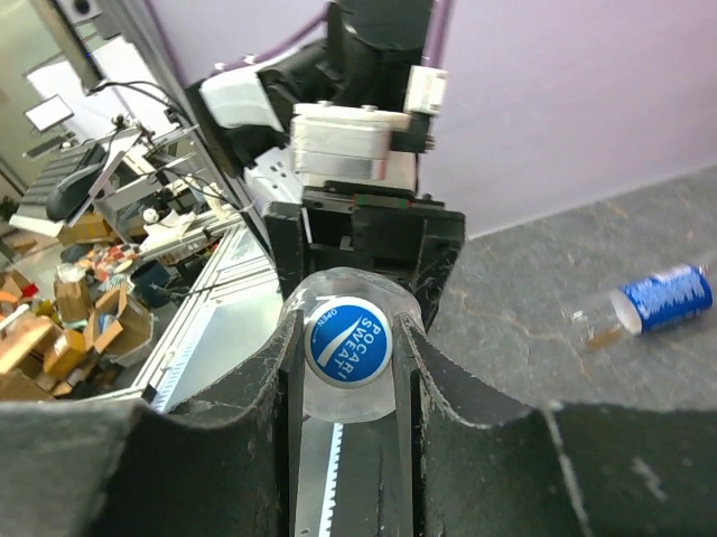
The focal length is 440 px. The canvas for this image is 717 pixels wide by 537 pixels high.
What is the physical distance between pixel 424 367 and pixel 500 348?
50.1 cm

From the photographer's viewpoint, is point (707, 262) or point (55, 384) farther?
point (55, 384)

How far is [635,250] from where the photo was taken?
1.981 feet

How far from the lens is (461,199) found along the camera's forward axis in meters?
0.825

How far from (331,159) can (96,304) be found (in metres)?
2.907

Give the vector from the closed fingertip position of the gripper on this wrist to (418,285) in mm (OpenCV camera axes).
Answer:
(37, -9, 101)

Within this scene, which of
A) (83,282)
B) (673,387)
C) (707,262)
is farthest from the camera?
(83,282)

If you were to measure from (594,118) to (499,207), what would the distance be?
0.212 meters

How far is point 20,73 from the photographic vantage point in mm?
3702

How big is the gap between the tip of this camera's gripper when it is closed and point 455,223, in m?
0.105

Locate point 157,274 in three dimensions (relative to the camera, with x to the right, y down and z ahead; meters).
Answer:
(-1.305, 0.030, 2.864)

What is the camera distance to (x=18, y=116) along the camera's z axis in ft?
12.865

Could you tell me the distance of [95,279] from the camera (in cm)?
347.4

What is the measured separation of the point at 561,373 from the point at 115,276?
3.393m

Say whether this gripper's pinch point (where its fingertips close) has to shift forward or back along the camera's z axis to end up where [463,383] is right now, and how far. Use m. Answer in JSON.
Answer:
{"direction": "back", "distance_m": 0.060}

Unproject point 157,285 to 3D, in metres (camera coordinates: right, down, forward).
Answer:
(-1.298, 0.103, 2.848)

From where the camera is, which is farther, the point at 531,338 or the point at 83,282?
the point at 83,282

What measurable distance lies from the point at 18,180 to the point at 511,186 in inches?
199.90

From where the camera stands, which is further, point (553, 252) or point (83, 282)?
point (83, 282)

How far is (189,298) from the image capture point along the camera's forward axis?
41.78 inches

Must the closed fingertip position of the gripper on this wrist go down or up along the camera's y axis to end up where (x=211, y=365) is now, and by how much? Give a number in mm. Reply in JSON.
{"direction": "down", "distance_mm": 155}

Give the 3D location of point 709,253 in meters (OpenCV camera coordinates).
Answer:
(0.447, -0.021, 0.550)

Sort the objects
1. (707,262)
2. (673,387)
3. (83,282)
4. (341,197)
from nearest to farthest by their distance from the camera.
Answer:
(341,197) → (673,387) → (707,262) → (83,282)

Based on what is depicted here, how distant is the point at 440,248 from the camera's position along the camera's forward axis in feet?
0.759

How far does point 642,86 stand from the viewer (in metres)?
0.686

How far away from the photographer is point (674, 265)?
1.822 feet

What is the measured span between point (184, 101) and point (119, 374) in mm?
2265
